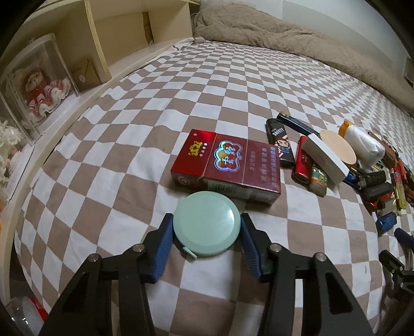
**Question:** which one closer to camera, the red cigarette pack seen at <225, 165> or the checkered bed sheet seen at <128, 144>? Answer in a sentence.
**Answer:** The red cigarette pack is in front.

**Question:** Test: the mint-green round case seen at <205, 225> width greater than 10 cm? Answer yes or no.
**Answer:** No.

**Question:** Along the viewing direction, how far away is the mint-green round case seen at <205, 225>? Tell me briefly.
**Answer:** Roughly 10.6 cm.

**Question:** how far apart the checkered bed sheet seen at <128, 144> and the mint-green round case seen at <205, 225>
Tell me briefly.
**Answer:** Straight line: 13.1 cm.

